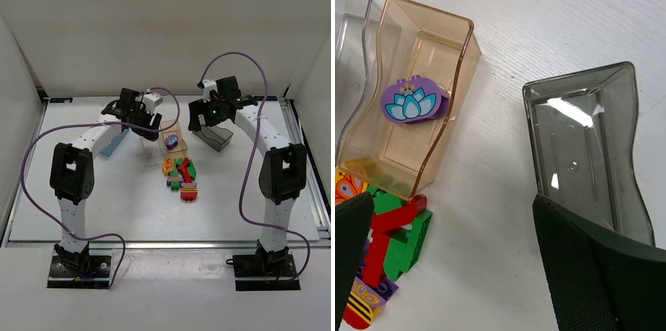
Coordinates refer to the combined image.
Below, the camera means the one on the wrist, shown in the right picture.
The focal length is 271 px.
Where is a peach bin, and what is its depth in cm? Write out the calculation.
Location: (423, 62)
Opposite edges: (373, 89), (457, 115)
Span in pixels = sqrt((457 - 373)^2 + (115 - 89)^2) = 88 px
Real span: about 8.7 cm
Distance from the camera = focal length * real span / span in pixels = 271 * 8.7 / 88 = 26.8 cm
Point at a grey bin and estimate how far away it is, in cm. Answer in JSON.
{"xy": [587, 152], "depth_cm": 26.6}
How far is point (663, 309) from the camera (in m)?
0.057
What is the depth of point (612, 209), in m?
0.267
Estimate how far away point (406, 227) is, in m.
0.295
